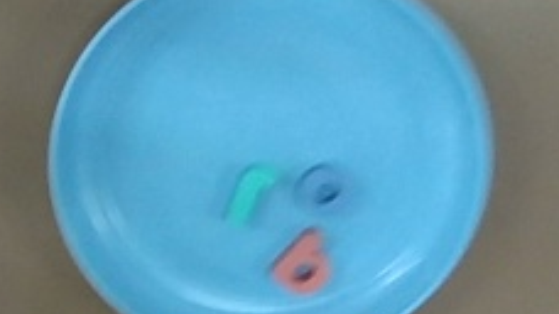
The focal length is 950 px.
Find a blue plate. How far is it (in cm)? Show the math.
Pixel: (268, 150)
Edge pixels: (50, 157), (491, 157)
Apparent size = 491 - 50 = 441 px
Actual size ~ 19.8 cm
Distance from the camera = focal length * actual size / apparent size = 950 * 19.8 / 441 = 42.7 cm
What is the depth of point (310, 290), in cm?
46.8
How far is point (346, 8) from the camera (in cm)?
41.6
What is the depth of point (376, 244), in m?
0.460
